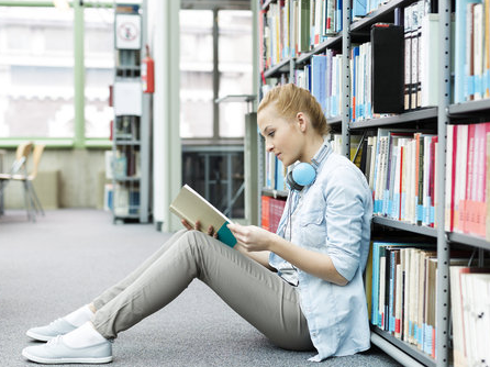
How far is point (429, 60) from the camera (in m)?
1.501
